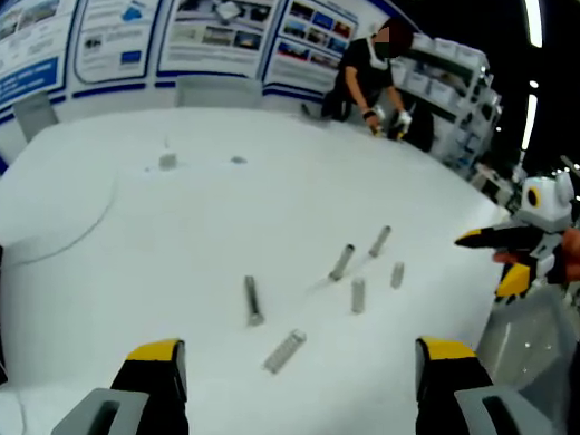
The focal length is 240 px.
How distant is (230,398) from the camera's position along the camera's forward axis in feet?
0.520

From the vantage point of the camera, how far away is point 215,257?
0.954 ft

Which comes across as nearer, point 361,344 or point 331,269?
point 361,344

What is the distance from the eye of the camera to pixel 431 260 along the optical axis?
1.349 feet

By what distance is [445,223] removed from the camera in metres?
0.589

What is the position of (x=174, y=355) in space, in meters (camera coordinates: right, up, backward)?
(-0.049, -0.056, -0.078)

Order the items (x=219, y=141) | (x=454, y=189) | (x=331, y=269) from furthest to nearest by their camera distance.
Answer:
(x=454, y=189) > (x=219, y=141) > (x=331, y=269)

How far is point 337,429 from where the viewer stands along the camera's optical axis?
0.149m

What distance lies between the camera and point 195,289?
0.800 ft

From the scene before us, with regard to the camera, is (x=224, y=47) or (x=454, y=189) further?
(x=224, y=47)

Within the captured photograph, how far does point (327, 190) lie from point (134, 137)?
1.777 feet

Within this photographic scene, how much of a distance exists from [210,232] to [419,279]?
1.150 ft

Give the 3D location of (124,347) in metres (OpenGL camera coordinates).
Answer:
(-0.163, -0.122, -0.162)

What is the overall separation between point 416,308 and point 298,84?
2.512 metres

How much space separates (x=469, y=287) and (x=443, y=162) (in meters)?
2.284

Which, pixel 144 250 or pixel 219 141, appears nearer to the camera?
pixel 144 250

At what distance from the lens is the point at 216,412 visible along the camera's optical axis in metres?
0.145

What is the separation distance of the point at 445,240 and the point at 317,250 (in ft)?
1.255

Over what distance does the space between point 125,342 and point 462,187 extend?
5.004ft

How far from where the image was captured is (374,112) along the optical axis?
4.032 feet

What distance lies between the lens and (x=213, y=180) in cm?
44.0

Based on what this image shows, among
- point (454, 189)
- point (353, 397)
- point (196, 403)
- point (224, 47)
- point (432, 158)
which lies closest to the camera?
point (196, 403)

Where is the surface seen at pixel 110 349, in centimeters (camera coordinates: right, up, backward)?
(-17.6, -12.4, -15.3)
